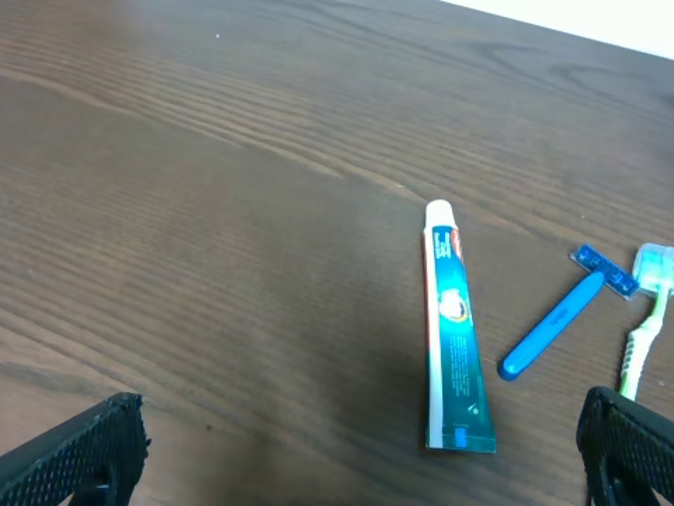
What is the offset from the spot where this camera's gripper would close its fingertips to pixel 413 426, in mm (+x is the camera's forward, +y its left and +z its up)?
(118, -34, -48)

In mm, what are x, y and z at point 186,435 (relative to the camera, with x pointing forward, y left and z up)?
(203, 67, -81)

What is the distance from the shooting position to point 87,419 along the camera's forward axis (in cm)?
8.0

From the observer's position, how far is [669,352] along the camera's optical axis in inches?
9.88

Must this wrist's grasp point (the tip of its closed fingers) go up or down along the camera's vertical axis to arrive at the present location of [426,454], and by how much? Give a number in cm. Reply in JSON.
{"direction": "down", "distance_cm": 5.8}

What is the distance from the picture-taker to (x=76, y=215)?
277 millimetres

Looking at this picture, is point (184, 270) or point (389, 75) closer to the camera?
point (184, 270)

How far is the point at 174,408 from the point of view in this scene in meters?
0.210

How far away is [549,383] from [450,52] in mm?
348

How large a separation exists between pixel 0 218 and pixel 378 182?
0.765 ft

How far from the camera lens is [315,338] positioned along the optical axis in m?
0.239

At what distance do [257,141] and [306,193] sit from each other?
6.4cm

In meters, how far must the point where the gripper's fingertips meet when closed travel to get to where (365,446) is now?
0.124

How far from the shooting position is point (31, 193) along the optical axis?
0.286m

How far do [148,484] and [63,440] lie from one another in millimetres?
139

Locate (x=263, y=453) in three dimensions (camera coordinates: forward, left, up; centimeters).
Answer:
(20.1, 3.2, -8.8)

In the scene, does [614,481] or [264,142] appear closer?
[614,481]

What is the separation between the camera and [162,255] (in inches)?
10.41

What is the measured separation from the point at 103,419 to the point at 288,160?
262 mm

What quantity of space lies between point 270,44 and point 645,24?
0.411 metres

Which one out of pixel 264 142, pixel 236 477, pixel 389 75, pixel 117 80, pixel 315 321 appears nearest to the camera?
pixel 236 477

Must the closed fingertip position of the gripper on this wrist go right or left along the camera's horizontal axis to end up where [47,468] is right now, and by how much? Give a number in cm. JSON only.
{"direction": "left", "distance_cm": 4.5}

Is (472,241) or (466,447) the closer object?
(466,447)

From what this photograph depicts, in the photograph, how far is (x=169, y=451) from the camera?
19.8cm

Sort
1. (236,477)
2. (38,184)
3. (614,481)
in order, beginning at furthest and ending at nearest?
(38,184)
(236,477)
(614,481)

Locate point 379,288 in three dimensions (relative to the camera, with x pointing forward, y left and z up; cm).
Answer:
(26.2, -2.5, -2.1)

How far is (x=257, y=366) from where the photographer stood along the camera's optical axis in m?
0.227
